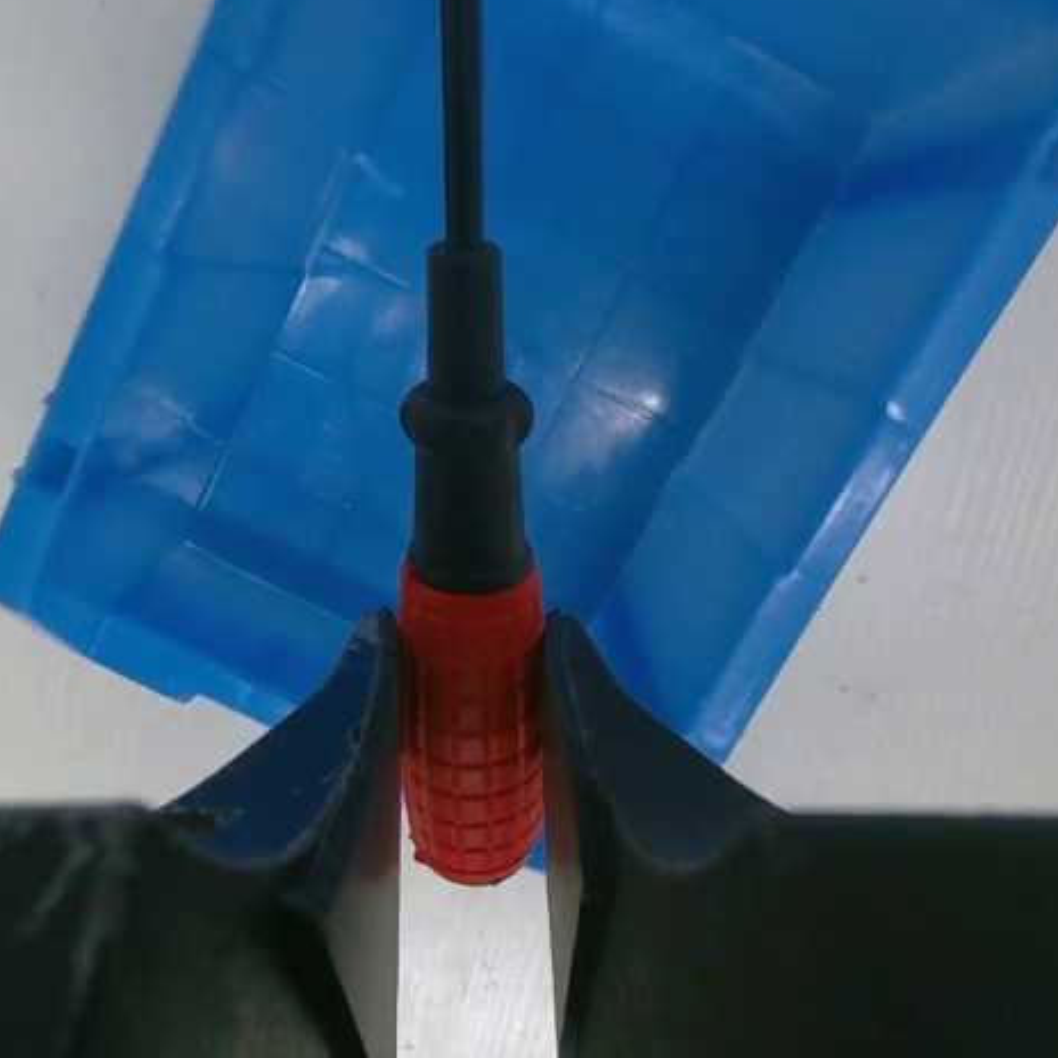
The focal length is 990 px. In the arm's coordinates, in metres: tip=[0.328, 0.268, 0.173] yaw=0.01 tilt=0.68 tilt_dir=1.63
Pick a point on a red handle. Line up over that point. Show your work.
Red handle: pixel (470, 637)
Going straight down, the gripper lands at: (480, 637)
Gap right in the image ≈ -0.001 m
Gap up in the image ≈ 0.008 m
Image right, in the arm's axes = (cos(yaw), sin(yaw)) = (cos(0.01), sin(0.01)) = (1.000, 0.010)
Image up, in the arm's axes = (-sin(yaw), cos(yaw)) = (-0.010, 1.000)
Move = gap right × image right + gap up × image up = -0.001 × (1.000, 0.010) + 0.008 × (-0.010, 1.000) = (-0.001, 0.008) m
New position = tip + move = (0.328, 0.268) + (-0.001, 0.008) = (0.327, 0.276) m
Distance to move = √((-0.001)² + 0.008²) = 0.008 m
Lined up to begin with (within 0.02 m)? 0.008 < 0.02, so yes
